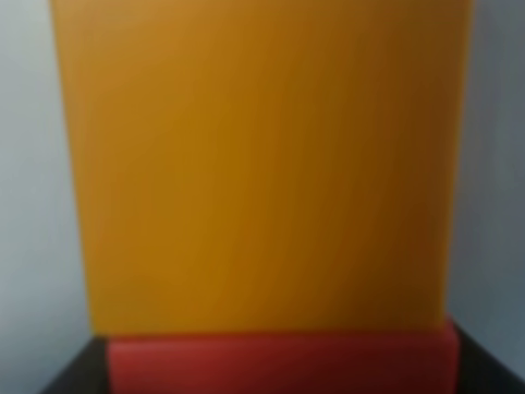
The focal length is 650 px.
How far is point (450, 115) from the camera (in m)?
0.078
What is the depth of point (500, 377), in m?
0.087
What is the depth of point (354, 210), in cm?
8.3
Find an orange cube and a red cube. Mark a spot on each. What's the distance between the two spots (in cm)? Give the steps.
Orange cube: pixel (259, 144), depth ≈ 8.0 cm
Red cube: pixel (282, 372), depth ≈ 8.9 cm
Difference across the image ≈ 3.1 cm
Depth difference = 8.9 − 8.0 = 0.9 cm
Straight-line distance = √(difference across the image² + depth difference²) = √(3.1² + 0.9²) = 3.2 cm
